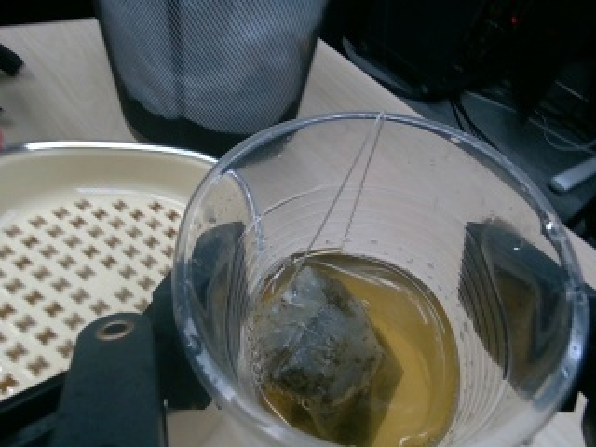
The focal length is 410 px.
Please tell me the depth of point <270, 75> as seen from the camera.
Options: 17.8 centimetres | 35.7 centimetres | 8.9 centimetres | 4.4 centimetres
35.7 centimetres

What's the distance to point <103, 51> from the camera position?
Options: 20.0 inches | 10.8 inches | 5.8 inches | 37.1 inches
20.0 inches

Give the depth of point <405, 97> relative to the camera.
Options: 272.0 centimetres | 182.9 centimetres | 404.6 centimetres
182.9 centimetres

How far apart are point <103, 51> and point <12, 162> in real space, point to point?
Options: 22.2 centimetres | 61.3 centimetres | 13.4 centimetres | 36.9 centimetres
36.9 centimetres

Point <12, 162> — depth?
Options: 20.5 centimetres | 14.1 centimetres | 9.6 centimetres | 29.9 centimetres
20.5 centimetres

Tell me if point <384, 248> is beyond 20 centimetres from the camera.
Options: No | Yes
No

